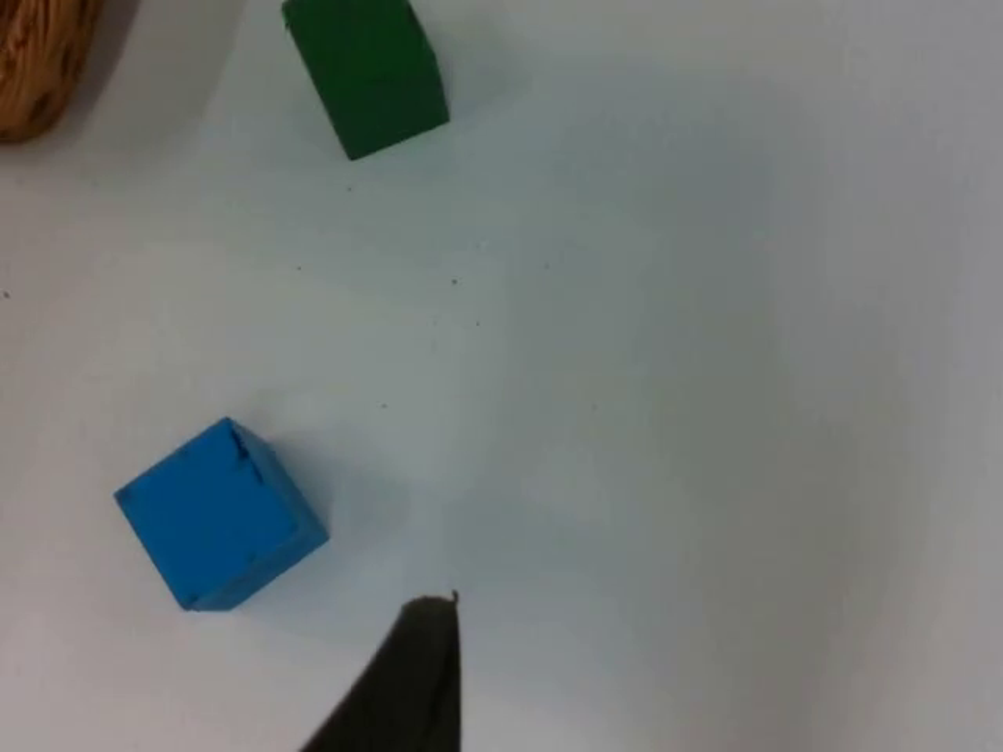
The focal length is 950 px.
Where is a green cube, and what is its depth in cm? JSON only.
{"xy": [364, 71], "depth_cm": 37.9}
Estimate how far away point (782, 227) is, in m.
0.408
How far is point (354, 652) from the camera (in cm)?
37.4
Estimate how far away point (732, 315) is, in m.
0.399
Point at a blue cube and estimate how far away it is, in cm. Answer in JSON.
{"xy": [221, 514], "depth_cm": 34.0}
